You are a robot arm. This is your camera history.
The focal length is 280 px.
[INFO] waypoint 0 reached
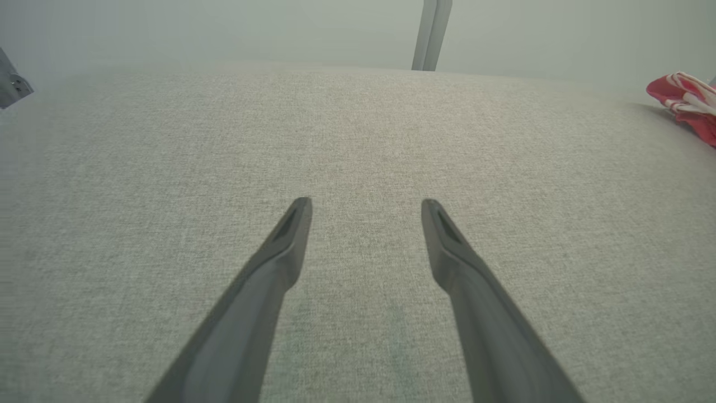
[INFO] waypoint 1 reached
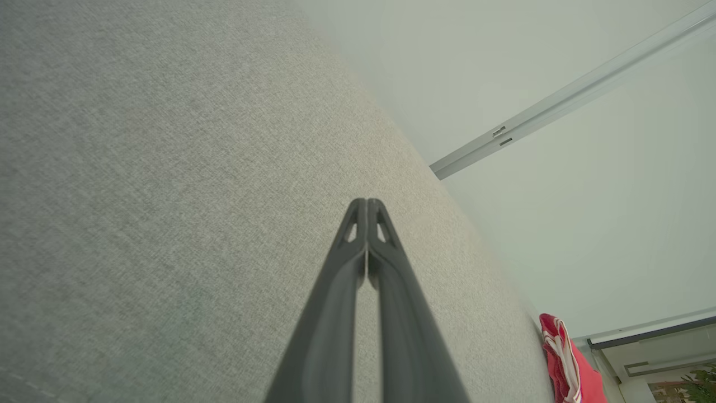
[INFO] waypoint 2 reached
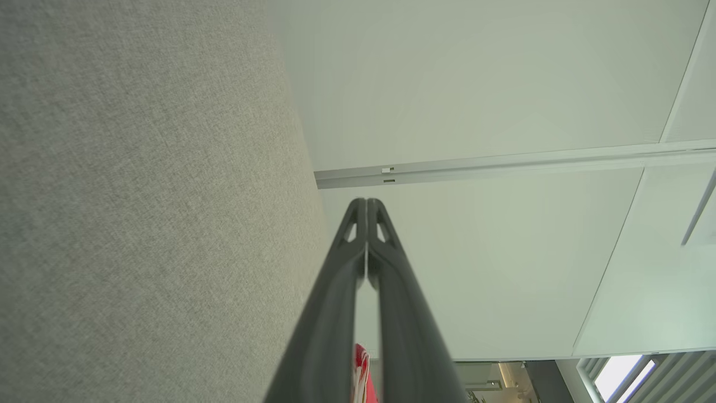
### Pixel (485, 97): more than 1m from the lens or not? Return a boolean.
False

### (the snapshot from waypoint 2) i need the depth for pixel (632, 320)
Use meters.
Around 0.98m

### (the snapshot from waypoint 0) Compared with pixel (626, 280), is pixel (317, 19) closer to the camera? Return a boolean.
False

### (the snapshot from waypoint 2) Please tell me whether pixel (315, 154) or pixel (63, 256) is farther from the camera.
Pixel (315, 154)

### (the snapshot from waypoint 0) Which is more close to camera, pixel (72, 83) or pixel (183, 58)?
Pixel (72, 83)

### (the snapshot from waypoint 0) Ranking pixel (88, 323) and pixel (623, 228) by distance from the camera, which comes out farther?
Pixel (623, 228)

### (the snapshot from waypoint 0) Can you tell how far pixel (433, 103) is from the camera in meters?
Around 0.30m

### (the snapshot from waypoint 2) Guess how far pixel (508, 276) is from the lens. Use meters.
Around 0.98m

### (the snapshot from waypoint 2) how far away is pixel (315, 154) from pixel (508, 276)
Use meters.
Around 0.81m

